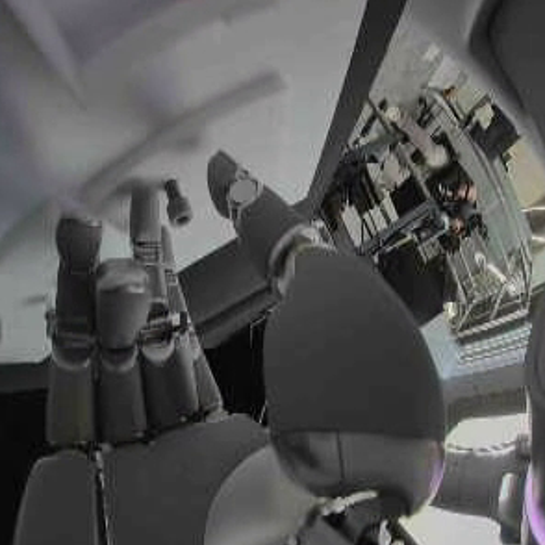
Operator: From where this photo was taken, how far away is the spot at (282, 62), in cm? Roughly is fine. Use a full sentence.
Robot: Looking through the camera, the spot at (282, 62) is about 11 cm away.
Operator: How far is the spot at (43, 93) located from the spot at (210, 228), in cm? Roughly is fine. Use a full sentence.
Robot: The straight-line distance between the spot at (43, 93) and the spot at (210, 228) is 16 cm.
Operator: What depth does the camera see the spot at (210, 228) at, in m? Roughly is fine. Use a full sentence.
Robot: Along the camera's viewing axis, the spot at (210, 228) is 0.21 m out.
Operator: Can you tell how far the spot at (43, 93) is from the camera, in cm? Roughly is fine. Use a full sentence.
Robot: Looking through the camera, the spot at (43, 93) is about 5 cm away.
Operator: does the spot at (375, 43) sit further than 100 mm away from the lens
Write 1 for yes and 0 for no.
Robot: 1
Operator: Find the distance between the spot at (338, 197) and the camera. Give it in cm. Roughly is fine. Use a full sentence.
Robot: The spot at (338, 197) appears at a camera distance of 119 cm.
